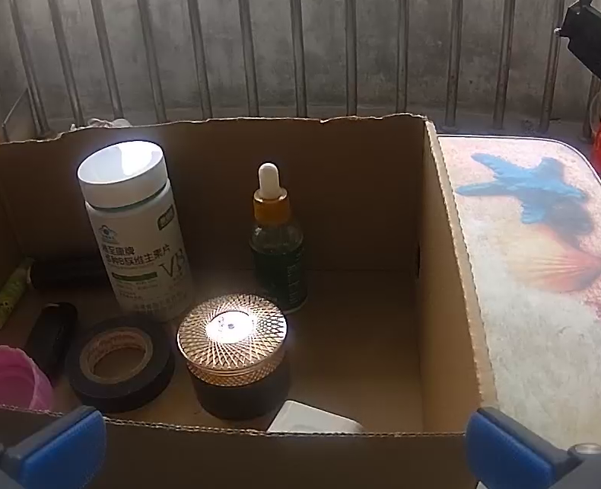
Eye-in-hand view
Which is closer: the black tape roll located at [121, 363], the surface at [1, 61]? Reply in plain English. The black tape roll located at [121, 363], by the look of it.
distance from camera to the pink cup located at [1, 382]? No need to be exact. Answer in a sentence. I'd say 31 centimetres.
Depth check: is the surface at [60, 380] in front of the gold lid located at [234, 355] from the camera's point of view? nope
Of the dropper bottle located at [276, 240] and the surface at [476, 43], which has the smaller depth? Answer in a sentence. That would be the dropper bottle located at [276, 240].
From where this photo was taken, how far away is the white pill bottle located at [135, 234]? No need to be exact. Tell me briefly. Looks like 32 centimetres.
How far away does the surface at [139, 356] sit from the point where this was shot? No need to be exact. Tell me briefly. Approximately 34 centimetres.
